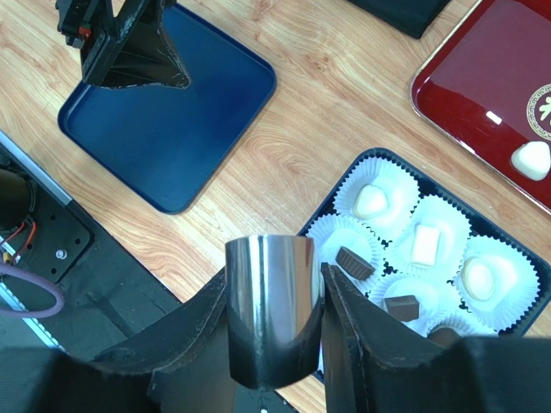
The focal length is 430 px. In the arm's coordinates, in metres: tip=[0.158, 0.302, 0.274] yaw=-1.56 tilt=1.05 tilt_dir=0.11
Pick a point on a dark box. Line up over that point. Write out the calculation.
Dark box: at (548, 284)
Where the gripper would land: (277, 274)
Gap right in the image ~ 0.176 m
Gap up in the image ~ -0.001 m
Image right, in the arm's axes = (cos(yaw), sin(yaw)) = (cos(-1.56), sin(-1.56)) = (0.011, -1.000)
Image up, in the arm's axes = (-sin(yaw), cos(yaw)) = (1.000, 0.011)
Move = gap right * image right + gap up * image up = 0.176 * (0.011, -1.000) + (-0.001) * (1.000, 0.011) = (0.001, -0.176) m
Target = tip + move = (0.158, 0.302) + (0.001, -0.176) = (0.159, 0.126) m
Length of the move = sqrt(0.001**2 + (-0.176)**2) = 0.176 m
Lined up to begin with (within 0.02 m)? 0.176 >= 0.02, so no
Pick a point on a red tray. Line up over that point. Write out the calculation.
Red tray: at (505, 80)
Where the gripper would land: (277, 274)
Gap right in the image ~ 0.173 m
Gap up in the image ~ 0.188 m
Image right, in the arm's axes = (cos(yaw), sin(yaw)) = (cos(-1.56), sin(-1.56)) = (0.011, -1.000)
Image up, in the arm's axes = (-sin(yaw), cos(yaw)) = (1.000, 0.011)
Move = gap right * image right + gap up * image up = 0.173 * (0.011, -1.000) + 0.188 * (1.000, 0.011) = (0.190, -0.171) m
Target = tip + move = (0.158, 0.302) + (0.190, -0.171) = (0.348, 0.131) m
Length of the move = sqrt(0.190**2 + (-0.171)**2) = 0.256 m
Lined up to begin with (within 0.02 m)? 0.256 >= 0.02, so no
